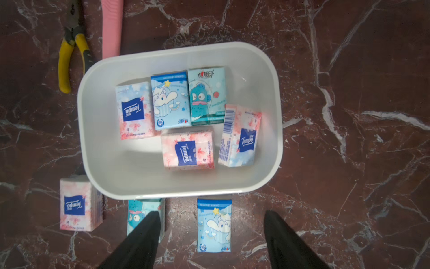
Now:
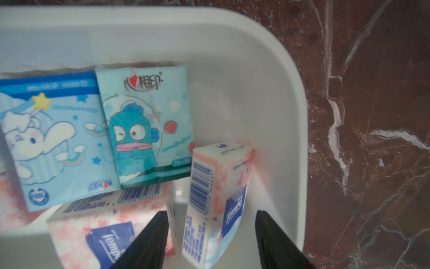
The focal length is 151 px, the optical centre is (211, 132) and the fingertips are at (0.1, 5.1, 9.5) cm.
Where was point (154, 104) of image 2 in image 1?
[209, 84]
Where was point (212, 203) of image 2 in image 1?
[234, 126]
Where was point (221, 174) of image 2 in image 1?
[238, 111]
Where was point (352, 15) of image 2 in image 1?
[332, 34]
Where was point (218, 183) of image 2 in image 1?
[237, 116]
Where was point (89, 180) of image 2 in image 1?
[179, 118]
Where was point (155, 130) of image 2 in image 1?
[209, 95]
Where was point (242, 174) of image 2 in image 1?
[252, 121]
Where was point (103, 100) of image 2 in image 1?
[189, 82]
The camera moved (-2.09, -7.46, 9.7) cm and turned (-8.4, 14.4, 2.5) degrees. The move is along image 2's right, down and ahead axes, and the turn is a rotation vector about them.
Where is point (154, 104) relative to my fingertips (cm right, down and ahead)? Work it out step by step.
Same point in image 1: (209, 84)
Lens distortion: small, but non-square pixels can throw off triangulation
Depth by eye ≈ 9.4 cm
Right of the camera ≈ -3.5 cm
Down from the camera ≈ -1.6 cm
From the fingertips = (right, down, depth) − fingertips = (-3.5, -1.6, 9.4) − (0.1, 5.1, 9.5) = (-3.6, -6.7, -0.1) cm
Would the fingertips close on that exact spot? no
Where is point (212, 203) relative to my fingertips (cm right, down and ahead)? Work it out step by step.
Same point in image 1: (234, 126)
Lens distortion: small
With the camera's turn undone = (234, 126) rotated by (8.4, -14.4, -2.5) degrees = (195, 103)
Parallax in y = 103 − 203 = -100 px
Pixels from centre = 103 − 132 = -29 px
Depth = (focal length × move down − pixels from centre × move ahead) ÷ parallax = (151 × (-7.46) − (-29) × 9.7) ÷ (-100) = (-1126.46 − (-281.3)) ÷ (-100) = -845.16 ÷ (-100) = 8.5 cm
Right of the camera ≈ 0.1 cm
Down from the camera ≈ 3.7 cm
From the fingertips = (right, down, depth) − fingertips = (0.1, 3.7, 8.5) − (0.1, 5.1, 9.5) = (0.0, -1.4, -1.0) cm
Would the fingertips close on that exact spot? maybe
